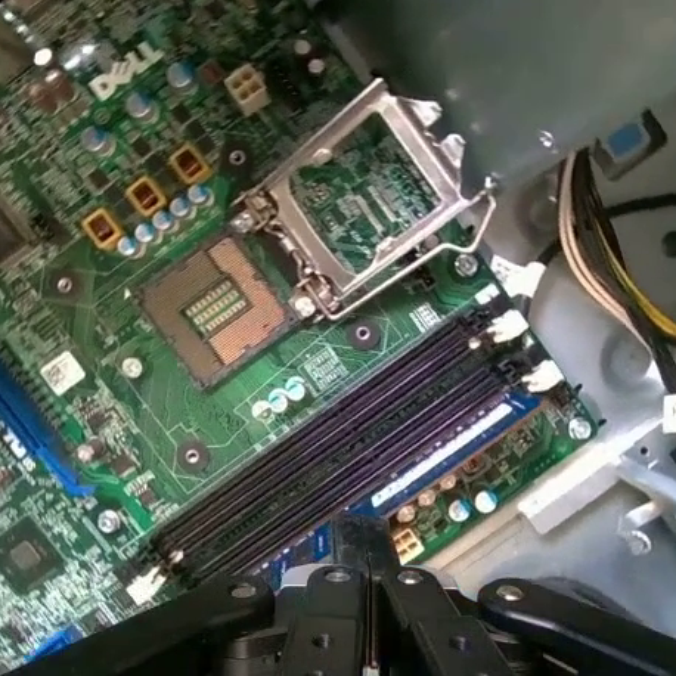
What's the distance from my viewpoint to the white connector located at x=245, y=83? 18.7 centimetres, roughly.
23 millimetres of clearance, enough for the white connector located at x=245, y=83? yes
